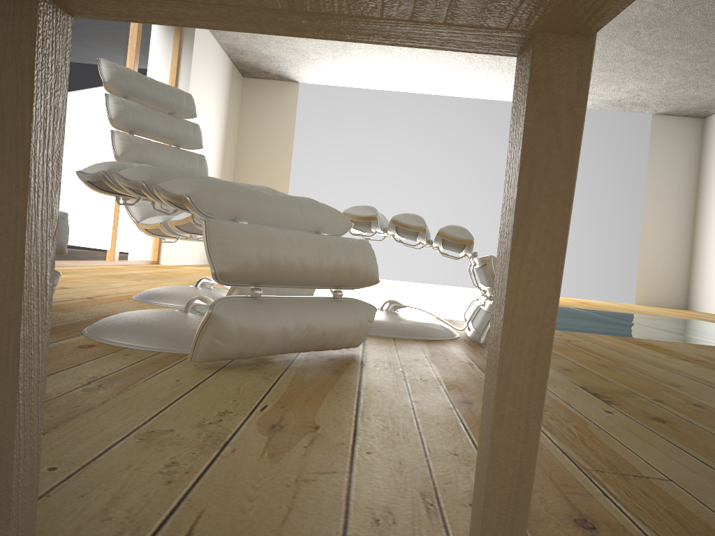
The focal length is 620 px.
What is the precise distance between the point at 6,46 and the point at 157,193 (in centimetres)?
100

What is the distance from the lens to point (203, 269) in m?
5.74

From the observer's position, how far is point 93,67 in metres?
4.34

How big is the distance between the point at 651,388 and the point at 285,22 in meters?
1.47

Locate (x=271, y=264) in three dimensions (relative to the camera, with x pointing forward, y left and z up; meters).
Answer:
(1.29, 0.18, -0.03)

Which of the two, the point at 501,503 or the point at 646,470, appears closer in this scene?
the point at 501,503

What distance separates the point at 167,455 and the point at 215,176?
673 centimetres

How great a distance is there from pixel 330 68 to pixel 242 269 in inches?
255

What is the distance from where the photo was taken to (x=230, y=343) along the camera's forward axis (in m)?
1.23

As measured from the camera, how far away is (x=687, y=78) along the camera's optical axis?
646cm

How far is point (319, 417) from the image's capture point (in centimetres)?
95

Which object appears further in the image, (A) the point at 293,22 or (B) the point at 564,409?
(B) the point at 564,409

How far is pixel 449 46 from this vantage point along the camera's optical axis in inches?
15.1

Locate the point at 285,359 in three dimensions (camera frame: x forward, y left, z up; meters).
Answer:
(1.43, 0.17, -0.26)

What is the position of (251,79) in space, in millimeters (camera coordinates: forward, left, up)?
(8081, 1381, 2214)

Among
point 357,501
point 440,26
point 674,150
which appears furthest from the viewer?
point 674,150

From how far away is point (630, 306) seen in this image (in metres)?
6.94

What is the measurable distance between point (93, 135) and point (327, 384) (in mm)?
3869

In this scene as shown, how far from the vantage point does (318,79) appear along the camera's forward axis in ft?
25.8

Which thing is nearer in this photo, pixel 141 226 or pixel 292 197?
pixel 292 197

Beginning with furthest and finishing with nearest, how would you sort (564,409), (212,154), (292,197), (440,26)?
(212,154) > (292,197) > (564,409) > (440,26)

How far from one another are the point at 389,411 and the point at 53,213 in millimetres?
745

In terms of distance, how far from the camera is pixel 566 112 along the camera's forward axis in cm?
35
